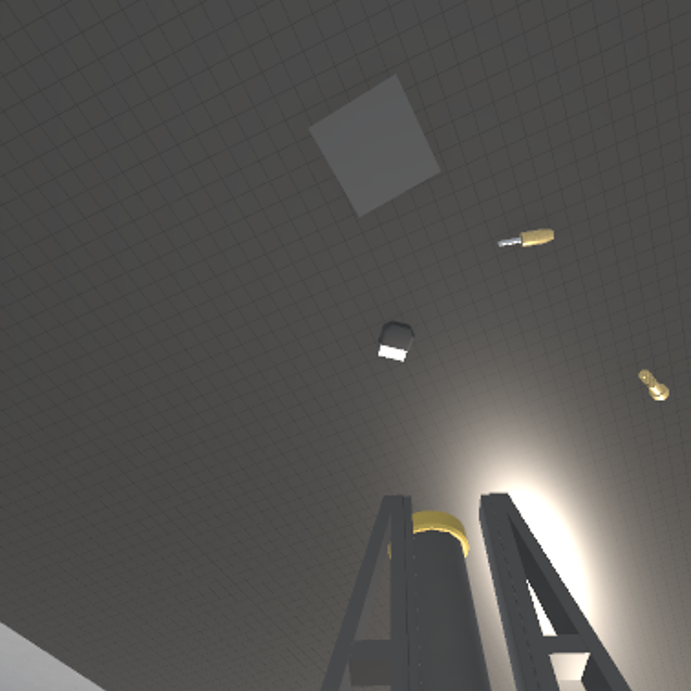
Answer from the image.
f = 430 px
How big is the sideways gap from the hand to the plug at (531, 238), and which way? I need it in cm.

Close to 9.6 cm to the right.

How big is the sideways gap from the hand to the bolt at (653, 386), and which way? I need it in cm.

Close to 23.1 cm to the right.

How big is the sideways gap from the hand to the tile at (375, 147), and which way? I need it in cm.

Close to 2.2 cm to the left.

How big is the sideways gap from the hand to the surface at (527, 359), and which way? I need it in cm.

Close to 11.2 cm to the right.

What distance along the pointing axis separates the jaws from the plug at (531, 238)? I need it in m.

The plug at (531, 238) is 0.262 m ahead.

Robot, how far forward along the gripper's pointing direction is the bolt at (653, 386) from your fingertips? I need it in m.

Something like 0.265 m.

